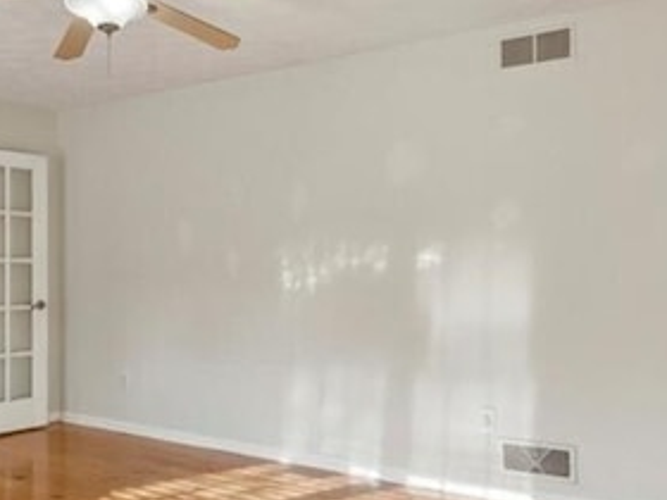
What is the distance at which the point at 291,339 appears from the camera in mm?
4630

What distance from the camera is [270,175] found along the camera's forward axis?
4708 mm

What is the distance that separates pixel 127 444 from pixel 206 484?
113 cm

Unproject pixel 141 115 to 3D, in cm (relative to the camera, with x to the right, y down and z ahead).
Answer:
(-140, -98, 532)

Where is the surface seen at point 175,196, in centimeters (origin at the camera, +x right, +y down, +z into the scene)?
(-112, -38, 515)

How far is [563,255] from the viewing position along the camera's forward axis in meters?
3.68

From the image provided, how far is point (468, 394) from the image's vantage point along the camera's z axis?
3956 millimetres

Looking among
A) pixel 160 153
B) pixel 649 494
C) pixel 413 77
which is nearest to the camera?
pixel 649 494

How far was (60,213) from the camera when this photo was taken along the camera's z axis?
579 cm

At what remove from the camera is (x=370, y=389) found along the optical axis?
4.30m

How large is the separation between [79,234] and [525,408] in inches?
144

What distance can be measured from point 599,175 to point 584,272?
48 cm

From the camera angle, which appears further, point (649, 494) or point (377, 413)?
point (377, 413)

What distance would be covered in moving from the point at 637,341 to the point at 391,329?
1322 millimetres

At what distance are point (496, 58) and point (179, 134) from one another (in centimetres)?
231

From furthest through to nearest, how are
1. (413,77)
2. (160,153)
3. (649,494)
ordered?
(160,153) > (413,77) > (649,494)

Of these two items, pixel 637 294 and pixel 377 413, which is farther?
pixel 377 413

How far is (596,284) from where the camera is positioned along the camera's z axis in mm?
3594

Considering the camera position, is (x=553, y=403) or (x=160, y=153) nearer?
(x=553, y=403)

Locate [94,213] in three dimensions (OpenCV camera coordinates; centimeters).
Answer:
(-185, -28, 560)

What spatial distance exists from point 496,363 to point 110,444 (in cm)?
274

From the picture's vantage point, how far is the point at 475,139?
3.95 meters

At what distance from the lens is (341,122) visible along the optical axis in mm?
4405
